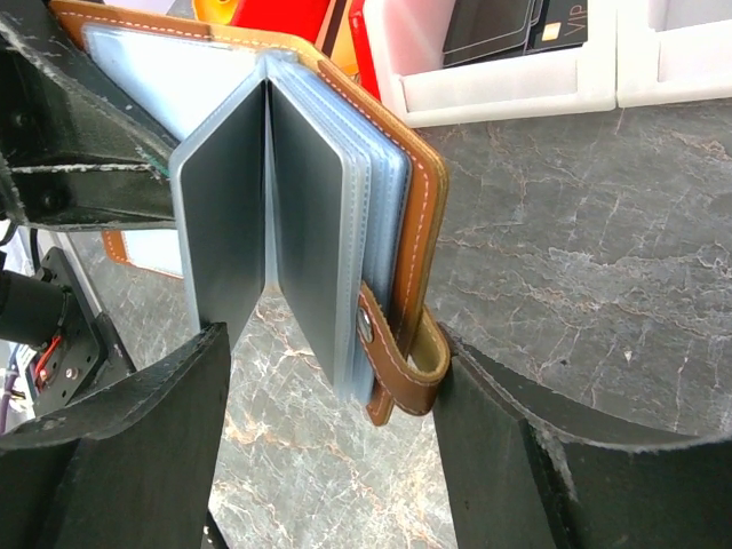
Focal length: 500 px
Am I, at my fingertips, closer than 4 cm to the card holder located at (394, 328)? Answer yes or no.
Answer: Yes.
